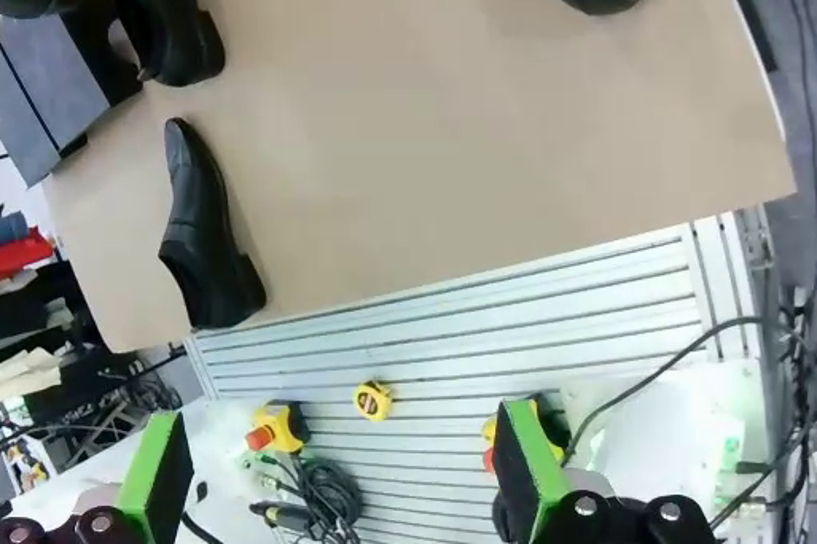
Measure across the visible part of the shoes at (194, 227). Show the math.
Physical size ~ 25.3 cm
Opposite edges: (164, 143), (231, 327)
Apparent size = sqrt((231 - 164)**2 + (327 - 143)**2) = 196 px
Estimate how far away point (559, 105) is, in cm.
41.6
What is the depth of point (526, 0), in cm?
40.2
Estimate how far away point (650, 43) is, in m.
0.352
